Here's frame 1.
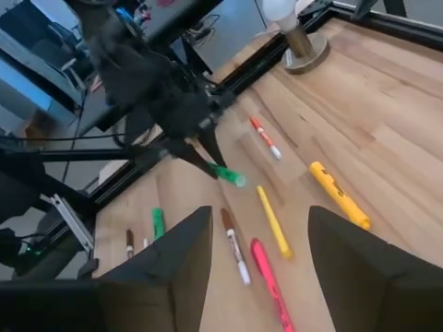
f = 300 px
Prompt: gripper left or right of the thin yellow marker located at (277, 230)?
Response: left

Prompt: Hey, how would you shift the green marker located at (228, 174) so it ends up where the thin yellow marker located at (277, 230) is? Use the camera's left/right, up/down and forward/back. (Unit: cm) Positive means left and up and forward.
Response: [-6.6, -7.3, -4.3]

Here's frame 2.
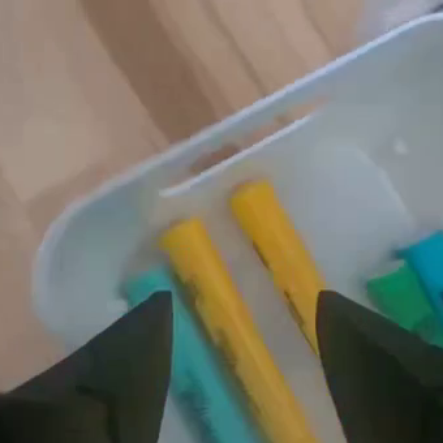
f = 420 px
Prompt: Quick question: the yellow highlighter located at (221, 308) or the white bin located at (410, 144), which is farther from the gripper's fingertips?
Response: white bin

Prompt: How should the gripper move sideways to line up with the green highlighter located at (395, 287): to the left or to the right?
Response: right

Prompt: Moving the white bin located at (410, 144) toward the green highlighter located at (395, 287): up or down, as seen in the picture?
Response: down

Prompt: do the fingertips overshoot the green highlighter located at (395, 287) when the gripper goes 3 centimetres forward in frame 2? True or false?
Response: False.

